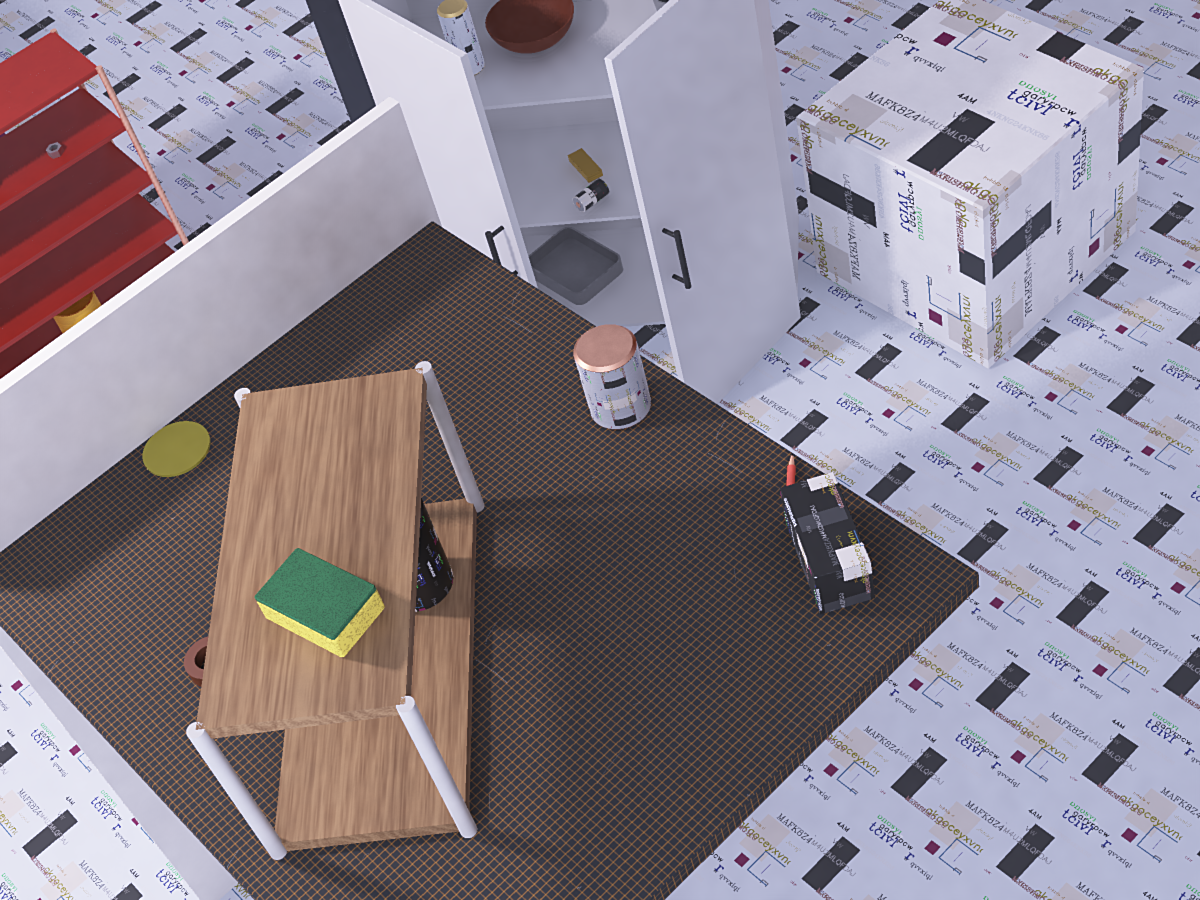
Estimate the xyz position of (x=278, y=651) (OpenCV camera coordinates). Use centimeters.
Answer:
(-30.4, 19.1, 171.7)

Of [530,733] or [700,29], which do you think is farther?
[700,29]

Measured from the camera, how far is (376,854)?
1836 millimetres

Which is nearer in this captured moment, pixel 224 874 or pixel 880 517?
pixel 880 517

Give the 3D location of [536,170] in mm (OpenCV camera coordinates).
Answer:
(-118, -521, 3378)

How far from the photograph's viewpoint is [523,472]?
2124mm

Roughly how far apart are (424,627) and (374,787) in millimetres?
198

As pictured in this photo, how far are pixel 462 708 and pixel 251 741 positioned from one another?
0.239 m

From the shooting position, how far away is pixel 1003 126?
3.058 metres

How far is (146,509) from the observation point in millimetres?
2199

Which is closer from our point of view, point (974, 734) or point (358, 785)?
point (358, 785)

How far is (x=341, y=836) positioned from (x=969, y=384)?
1.742 m

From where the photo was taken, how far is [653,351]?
342.1 cm

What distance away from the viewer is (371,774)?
6.158 ft

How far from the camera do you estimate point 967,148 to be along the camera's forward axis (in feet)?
9.975

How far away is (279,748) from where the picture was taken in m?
1.940

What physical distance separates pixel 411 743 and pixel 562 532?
0.310 m
